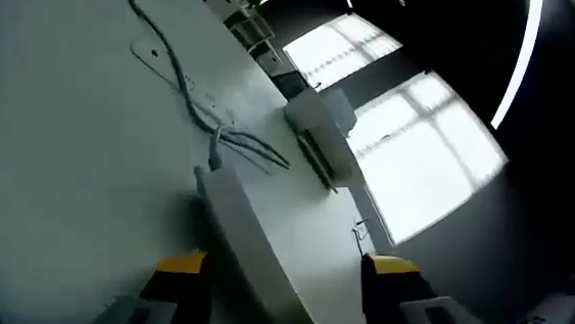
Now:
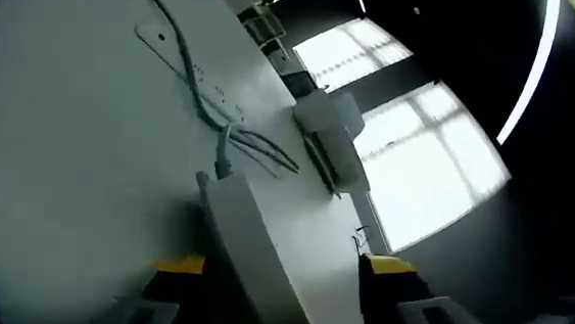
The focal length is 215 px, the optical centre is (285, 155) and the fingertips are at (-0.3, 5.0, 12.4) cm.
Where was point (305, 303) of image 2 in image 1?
[307, 302]
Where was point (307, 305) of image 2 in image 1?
[309, 304]
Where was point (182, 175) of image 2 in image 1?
[179, 173]
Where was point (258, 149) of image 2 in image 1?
[250, 148]
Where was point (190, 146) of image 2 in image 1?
[185, 147]
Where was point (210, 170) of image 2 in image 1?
[205, 165]
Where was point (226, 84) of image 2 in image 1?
[216, 90]
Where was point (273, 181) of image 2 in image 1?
[265, 178]
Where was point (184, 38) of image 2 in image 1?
[175, 52]
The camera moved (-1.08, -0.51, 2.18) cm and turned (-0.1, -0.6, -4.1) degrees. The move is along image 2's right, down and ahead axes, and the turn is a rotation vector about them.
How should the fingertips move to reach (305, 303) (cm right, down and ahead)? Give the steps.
In image 1: (307, 302)
Lens distortion: too large to triangulate
Estimated depth ≈ 21.4 cm
Right of the camera ≈ 2.5 cm
Down from the camera ≈ 17.8 cm
Offset = (right, down, depth) − fingertips = (2.5, 17.8, 21.4) − (-0.3, 5.0, 12.4) = (2.8, 12.8, 9.0) cm
Between the fingers? no
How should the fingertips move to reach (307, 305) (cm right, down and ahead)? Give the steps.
In image 1: (309, 304)
Lens distortion: too large to triangulate
Estimated depth ≈ 21.6 cm
Right of the camera ≈ 2.8 cm
Down from the camera ≈ 18.3 cm
Offset = (right, down, depth) − fingertips = (2.8, 18.3, 21.6) − (-0.3, 5.0, 12.4) = (3.1, 13.3, 9.2) cm
Between the fingers? no
